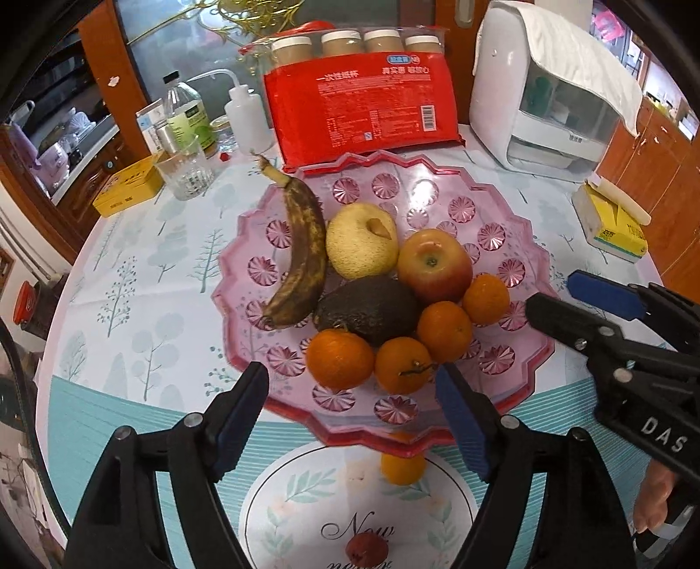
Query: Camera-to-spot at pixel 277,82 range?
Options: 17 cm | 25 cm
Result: 25 cm
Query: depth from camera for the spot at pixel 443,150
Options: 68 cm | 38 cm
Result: 38 cm
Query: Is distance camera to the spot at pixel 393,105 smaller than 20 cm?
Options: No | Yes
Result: No
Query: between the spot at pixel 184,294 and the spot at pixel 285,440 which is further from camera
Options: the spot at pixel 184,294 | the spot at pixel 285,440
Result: the spot at pixel 184,294
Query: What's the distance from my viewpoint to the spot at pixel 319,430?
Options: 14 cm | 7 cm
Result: 14 cm
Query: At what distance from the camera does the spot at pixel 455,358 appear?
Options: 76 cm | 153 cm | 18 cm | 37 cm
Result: 18 cm
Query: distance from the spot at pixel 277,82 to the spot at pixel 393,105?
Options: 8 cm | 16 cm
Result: 16 cm
